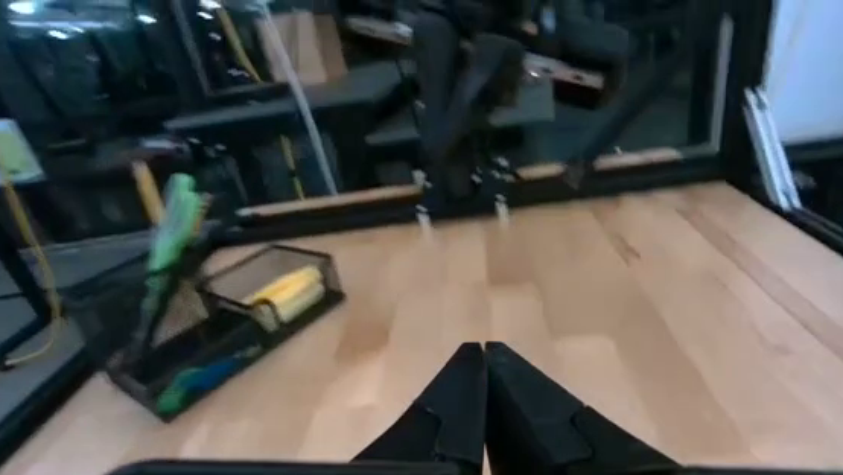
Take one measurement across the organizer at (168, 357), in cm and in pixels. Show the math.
Actual size ≈ 20.9 cm
Edge pixels: (103, 368), (282, 245)
Apparent size = sqrt((282 - 103)^2 + (368 - 245)^2) = 217 px
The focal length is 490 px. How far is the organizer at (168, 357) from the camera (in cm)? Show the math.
Distance from the camera = focal length * actual size / apparent size = 490 * 20.9 / 217 = 47.2 cm
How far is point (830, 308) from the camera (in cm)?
38.9
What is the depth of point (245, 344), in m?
0.438
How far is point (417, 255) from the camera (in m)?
0.595
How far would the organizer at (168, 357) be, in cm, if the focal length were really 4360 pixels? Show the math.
Distance from the camera = focal length * actual size / apparent size = 4360 * 20.9 / 217 = 419.9 cm
